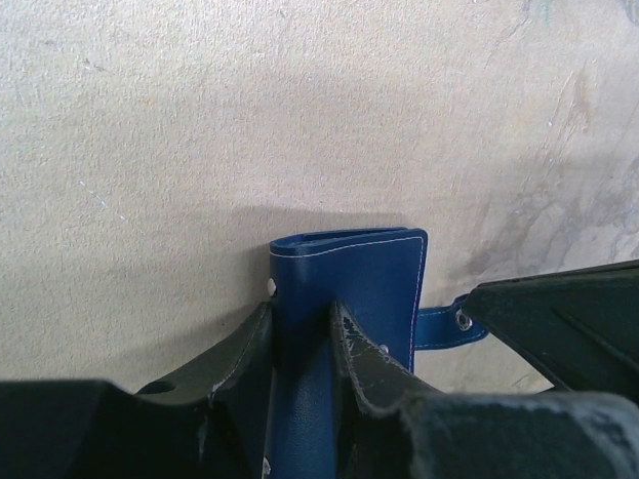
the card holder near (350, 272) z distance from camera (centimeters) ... 15
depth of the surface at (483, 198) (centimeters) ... 20
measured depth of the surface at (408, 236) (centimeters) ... 16
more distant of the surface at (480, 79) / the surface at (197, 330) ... surface at (480, 79)
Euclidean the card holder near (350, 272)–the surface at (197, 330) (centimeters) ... 6
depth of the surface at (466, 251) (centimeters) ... 20
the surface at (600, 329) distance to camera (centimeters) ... 14
